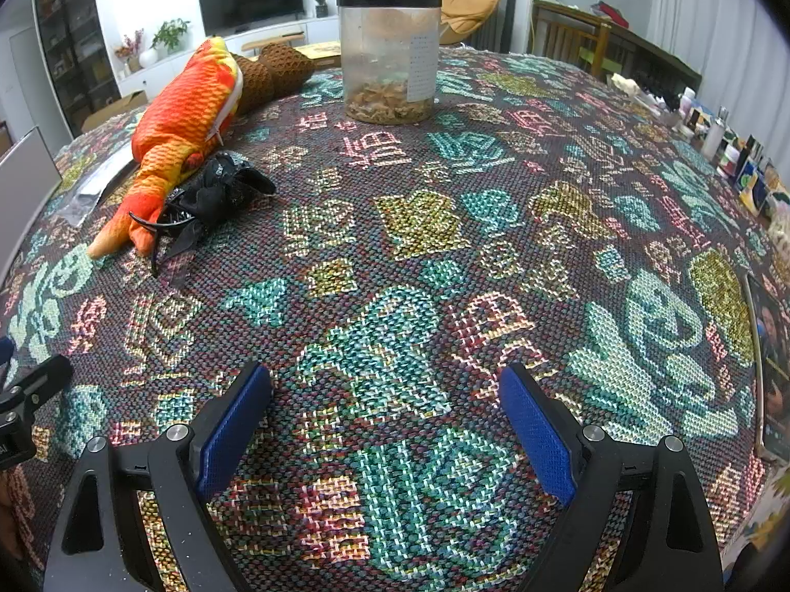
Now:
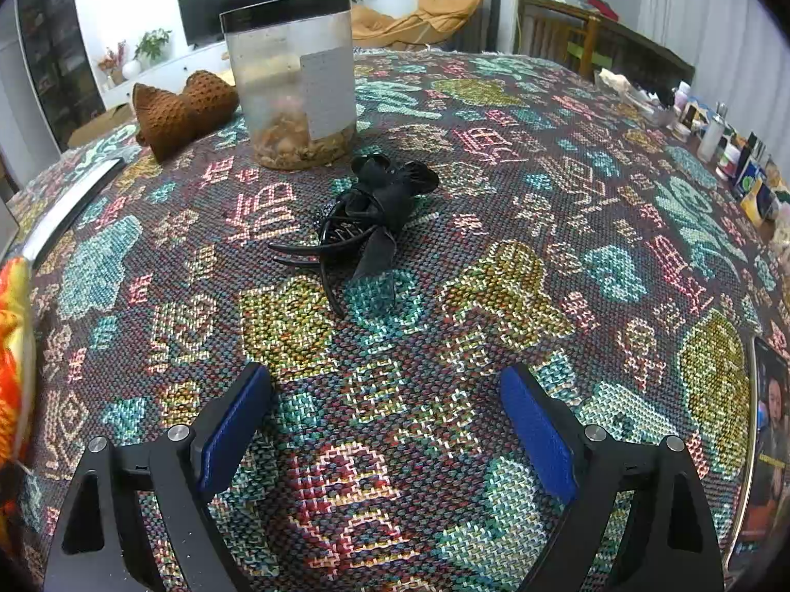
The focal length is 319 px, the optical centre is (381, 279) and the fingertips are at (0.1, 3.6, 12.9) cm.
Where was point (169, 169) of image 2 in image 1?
[256, 120]
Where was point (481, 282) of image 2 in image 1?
[554, 198]
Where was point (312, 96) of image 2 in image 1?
[413, 67]
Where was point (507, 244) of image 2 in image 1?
[563, 183]
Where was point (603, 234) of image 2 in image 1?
[625, 188]
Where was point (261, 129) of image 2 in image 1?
[356, 91]
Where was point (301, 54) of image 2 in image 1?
[409, 34]
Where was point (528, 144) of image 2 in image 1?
[563, 125]
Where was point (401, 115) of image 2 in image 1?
[462, 96]
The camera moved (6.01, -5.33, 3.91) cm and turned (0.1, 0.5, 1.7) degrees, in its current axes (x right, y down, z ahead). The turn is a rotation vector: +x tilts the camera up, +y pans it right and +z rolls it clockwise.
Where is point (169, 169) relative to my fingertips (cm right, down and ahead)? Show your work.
In image 1: (256, 120)
Lens distortion: too large to triangulate
Depth by eye ≈ 22.6 cm
Right of the camera ≈ -18.9 cm
Down from the camera ≈ -9.8 cm
Offset = (right, down, depth) − fingertips = (-18.9, -9.8, 22.6) − (0.1, 3.6, 12.9) = (-19.0, -13.4, 9.7) cm
Would closing now pinch that exact spot? no
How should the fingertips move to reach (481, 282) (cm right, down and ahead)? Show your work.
In image 1: (554, 198)
Lens distortion: too large to triangulate
Depth by eye ≈ 13.9 cm
Right of the camera = (x − centre x) × depth / focal length = (481 − 381) × 13.9 / 319 = 4.4 cm
Down from the camera = (y − centre y) × depth / focal length = (282 − 279) × 13.9 / 319 = 0.1 cm
Offset = (right, down, depth) − fingertips = (4.4, 0.1, 13.9) − (0.1, 3.6, 12.9) = (4.3, -3.5, 1.0) cm
Would closing now pinch that exact spot? no
